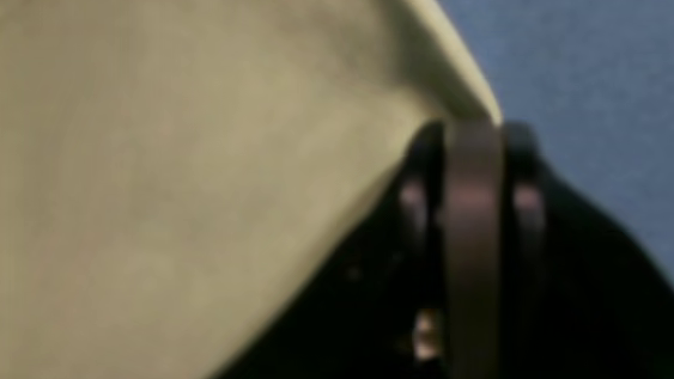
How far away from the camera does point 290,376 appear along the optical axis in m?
0.068

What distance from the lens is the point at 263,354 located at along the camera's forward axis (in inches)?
2.83

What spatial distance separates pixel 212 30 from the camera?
0.169 meters

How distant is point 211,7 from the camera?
0.556 feet

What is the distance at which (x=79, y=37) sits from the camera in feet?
0.605

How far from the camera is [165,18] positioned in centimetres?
17.4

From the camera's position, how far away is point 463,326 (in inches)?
3.53

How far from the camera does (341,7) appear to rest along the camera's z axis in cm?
15.3
